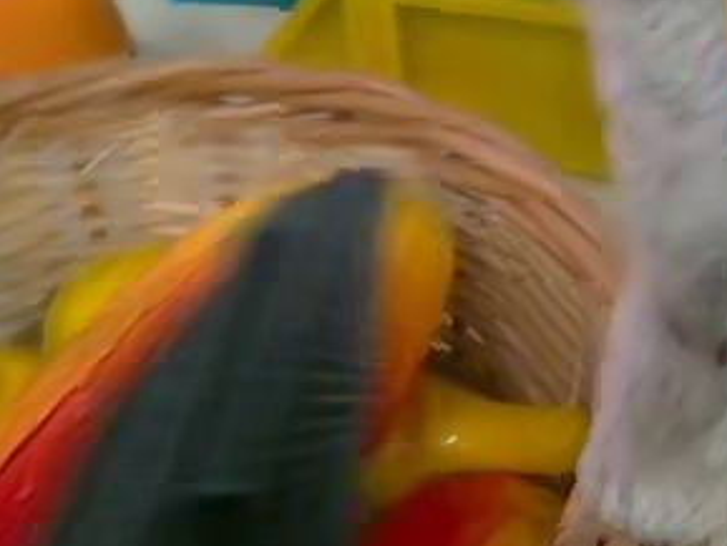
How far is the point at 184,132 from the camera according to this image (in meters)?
0.255

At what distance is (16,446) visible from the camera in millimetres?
174

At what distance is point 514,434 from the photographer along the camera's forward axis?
203mm

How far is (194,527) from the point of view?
66 millimetres

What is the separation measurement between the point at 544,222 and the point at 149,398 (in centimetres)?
14.7

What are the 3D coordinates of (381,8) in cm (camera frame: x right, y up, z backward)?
(0.6, 8.8, -32.6)

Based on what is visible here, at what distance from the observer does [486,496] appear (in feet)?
0.628

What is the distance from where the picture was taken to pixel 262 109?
24.9cm

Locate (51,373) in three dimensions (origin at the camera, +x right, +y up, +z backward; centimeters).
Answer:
(-5.5, -1.7, -19.1)

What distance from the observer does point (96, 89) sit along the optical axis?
25.2cm

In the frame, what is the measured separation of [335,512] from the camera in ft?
0.248

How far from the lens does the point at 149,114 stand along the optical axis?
0.255 metres

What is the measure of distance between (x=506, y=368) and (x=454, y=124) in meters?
0.058

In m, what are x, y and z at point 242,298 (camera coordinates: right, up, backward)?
(-0.009, -0.002, -0.079)

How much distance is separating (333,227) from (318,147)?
0.161m
